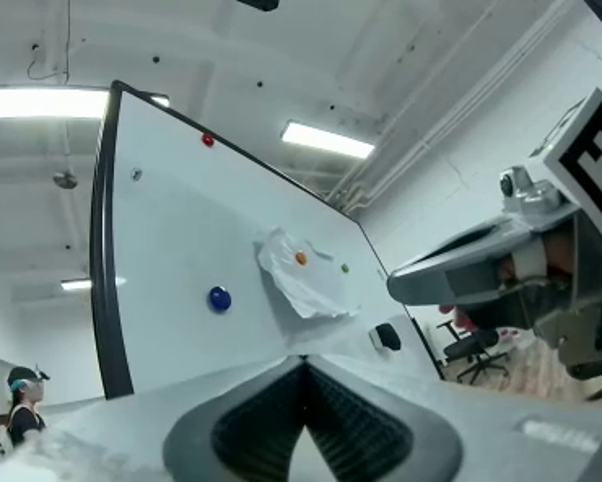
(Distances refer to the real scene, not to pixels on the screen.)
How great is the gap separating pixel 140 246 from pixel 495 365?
3333 mm

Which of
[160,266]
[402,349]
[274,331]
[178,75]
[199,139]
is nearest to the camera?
[160,266]

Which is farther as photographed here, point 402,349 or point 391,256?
point 391,256

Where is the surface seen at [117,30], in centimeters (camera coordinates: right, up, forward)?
(-152.3, 174.7, 134.8)

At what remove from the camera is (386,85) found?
2932 millimetres

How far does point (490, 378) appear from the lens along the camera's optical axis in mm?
2136

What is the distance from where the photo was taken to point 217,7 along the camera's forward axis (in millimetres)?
1555

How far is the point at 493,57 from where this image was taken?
260.9 centimetres

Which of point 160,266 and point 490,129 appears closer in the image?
point 160,266

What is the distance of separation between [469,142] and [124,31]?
4.347m

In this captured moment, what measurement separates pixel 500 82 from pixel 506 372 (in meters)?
3.859

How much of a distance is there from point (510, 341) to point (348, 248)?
2998 millimetres

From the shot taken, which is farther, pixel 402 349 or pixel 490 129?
pixel 490 129

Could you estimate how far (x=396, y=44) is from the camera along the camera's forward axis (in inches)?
94.64

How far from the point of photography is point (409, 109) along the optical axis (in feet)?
10.659

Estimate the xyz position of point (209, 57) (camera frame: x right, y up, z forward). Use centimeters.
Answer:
(-88.2, 176.3, 193.8)

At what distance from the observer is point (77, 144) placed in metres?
1.966

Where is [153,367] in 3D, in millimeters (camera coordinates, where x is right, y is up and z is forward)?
(-126, -110, 181)

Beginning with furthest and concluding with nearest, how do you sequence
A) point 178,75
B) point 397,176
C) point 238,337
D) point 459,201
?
1. point 397,176
2. point 459,201
3. point 178,75
4. point 238,337

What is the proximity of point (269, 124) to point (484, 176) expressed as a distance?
302.4 centimetres

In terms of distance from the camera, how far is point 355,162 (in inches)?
158.73

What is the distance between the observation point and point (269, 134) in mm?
3041

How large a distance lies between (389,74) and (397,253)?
8.880 feet
